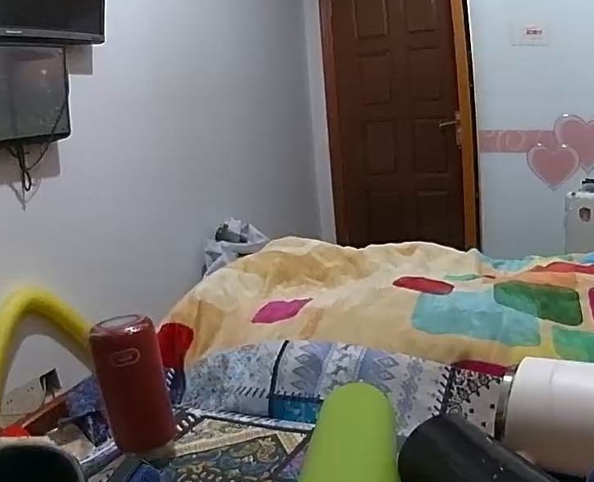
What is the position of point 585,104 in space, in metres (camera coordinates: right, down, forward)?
(1.173, -0.625, 1.823)

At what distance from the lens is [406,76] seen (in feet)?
9.034

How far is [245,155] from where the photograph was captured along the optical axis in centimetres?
241.2

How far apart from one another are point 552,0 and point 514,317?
1.818m

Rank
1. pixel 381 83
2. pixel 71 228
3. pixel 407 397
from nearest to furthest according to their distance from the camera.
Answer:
1. pixel 407 397
2. pixel 71 228
3. pixel 381 83

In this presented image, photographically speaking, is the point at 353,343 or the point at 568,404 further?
the point at 353,343

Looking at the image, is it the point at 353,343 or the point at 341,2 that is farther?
the point at 341,2

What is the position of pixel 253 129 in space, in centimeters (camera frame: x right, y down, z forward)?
(-22.2, -56.0, 247.3)

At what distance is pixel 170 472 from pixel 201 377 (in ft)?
1.209

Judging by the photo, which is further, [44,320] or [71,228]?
[71,228]

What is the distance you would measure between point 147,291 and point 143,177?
1.349 ft

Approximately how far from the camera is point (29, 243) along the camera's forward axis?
1344mm

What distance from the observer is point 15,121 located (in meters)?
1.225

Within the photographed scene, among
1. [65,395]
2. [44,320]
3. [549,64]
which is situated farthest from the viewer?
[549,64]

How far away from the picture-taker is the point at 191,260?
6.637ft

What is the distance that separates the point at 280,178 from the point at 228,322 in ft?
6.289

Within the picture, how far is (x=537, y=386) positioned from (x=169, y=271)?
5.699 ft

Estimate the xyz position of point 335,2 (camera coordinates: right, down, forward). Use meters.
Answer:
(0.186, -1.489, 2.883)

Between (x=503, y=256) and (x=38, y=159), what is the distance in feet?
6.133

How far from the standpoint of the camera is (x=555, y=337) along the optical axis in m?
0.609

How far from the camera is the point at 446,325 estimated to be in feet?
2.100

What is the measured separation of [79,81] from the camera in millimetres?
1509

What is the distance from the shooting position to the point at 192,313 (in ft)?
2.937
